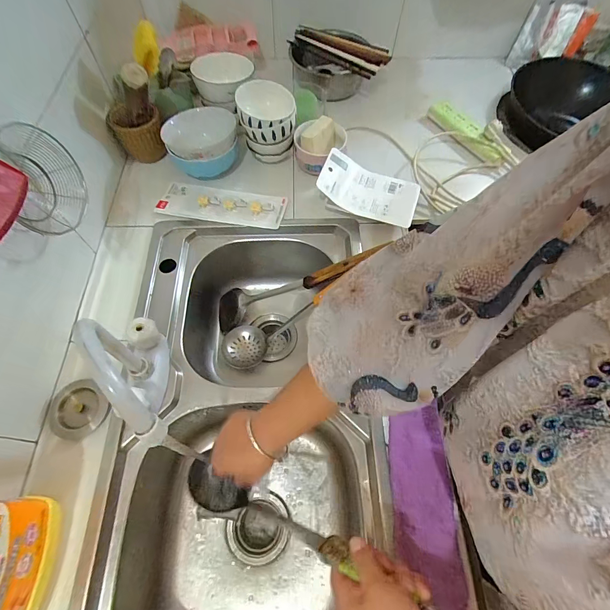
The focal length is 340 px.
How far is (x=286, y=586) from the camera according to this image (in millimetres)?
556

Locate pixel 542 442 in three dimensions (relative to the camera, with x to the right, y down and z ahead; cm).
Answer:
(14.6, 8.5, 21.0)

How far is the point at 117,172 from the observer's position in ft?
2.286

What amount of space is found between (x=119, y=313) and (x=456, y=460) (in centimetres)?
57.5

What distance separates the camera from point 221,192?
70.0 cm

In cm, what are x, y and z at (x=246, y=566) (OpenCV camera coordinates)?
(-9.9, 43.8, 57.3)

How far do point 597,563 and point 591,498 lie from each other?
3.3 cm

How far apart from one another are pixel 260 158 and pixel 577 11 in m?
0.820

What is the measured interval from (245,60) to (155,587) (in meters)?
0.980

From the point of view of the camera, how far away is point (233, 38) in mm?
852

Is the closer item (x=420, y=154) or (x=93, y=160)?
(x=93, y=160)

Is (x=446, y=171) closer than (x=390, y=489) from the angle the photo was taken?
No

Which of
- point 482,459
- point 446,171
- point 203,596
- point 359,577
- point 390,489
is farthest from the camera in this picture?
point 446,171

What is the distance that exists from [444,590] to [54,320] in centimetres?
71.5

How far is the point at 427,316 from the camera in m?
0.281

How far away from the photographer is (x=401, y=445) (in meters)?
0.490

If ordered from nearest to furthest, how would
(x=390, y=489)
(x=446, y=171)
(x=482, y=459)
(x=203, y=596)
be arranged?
(x=482, y=459) < (x=390, y=489) < (x=203, y=596) < (x=446, y=171)

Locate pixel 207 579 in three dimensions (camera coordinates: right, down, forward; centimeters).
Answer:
(-15.9, 44.9, 55.8)

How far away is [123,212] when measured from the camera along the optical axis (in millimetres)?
679

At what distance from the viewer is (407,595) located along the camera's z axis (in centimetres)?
29.9

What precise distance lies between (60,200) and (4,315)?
0.220 metres

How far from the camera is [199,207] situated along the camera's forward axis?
2.235 feet

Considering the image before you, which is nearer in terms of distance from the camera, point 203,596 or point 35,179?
point 35,179
